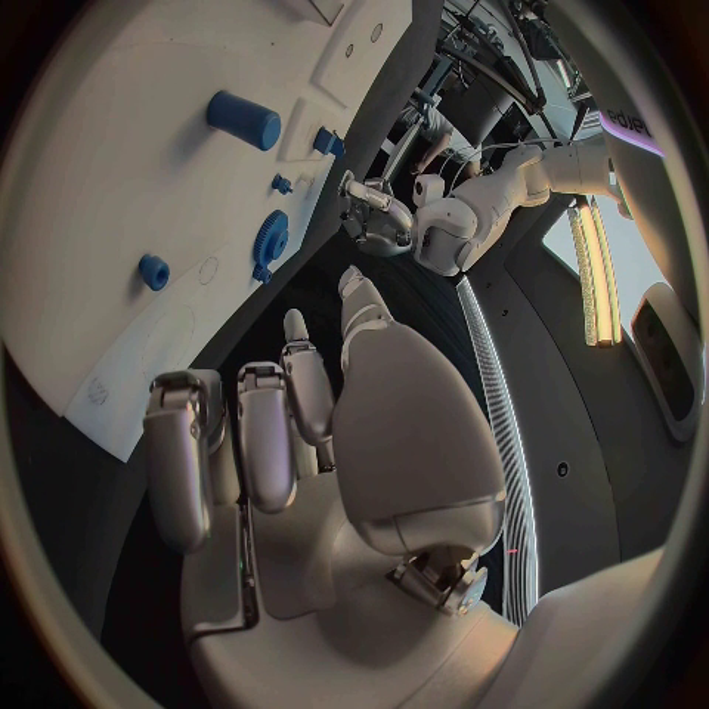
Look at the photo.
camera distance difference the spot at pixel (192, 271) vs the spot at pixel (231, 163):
2.2 cm
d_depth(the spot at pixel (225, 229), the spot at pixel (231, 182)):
2.5 cm
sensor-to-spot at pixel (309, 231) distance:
38.6 cm
